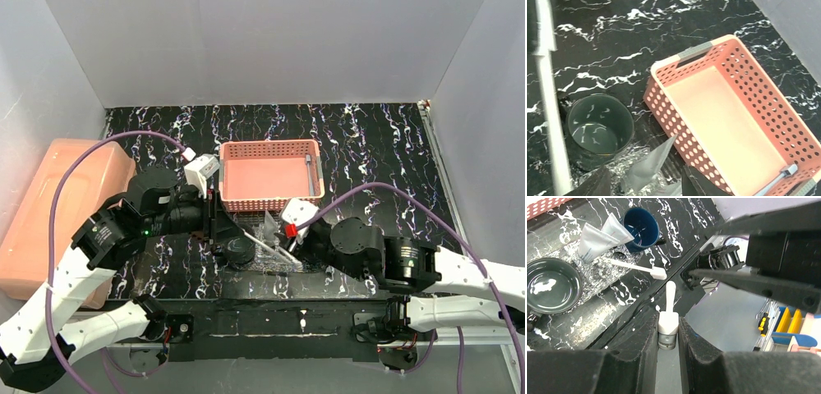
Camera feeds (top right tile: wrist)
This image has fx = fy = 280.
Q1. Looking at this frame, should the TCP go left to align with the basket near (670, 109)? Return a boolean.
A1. False

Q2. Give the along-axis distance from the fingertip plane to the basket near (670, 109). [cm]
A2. Around 23.1 centimeters to go.

